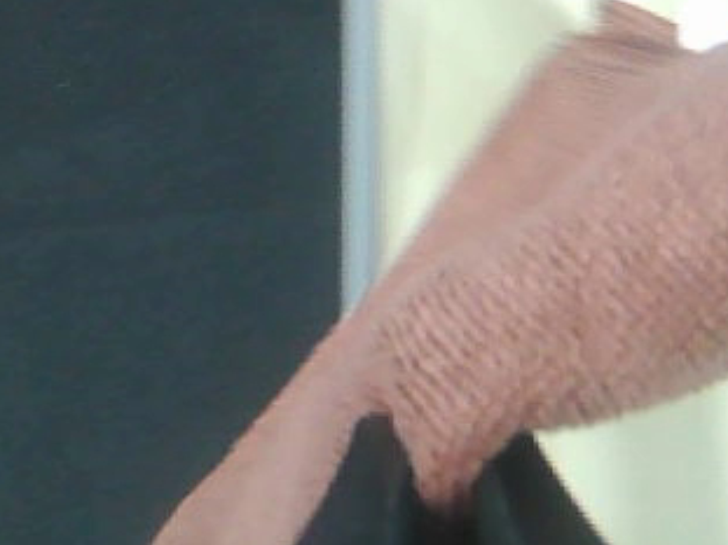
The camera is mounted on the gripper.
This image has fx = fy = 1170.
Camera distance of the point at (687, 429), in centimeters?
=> roughly 43.3 centimeters
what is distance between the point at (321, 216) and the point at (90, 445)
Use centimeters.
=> roughly 14.5 centimeters
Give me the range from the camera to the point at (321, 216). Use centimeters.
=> roughly 53.7 centimeters
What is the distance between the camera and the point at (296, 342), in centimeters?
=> roughly 52.3 centimeters
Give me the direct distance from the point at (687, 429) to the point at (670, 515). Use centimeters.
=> roughly 3.2 centimeters
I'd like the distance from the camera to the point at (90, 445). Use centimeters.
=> roughly 53.9 centimeters
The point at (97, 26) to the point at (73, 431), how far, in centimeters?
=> roughly 20.9 centimeters
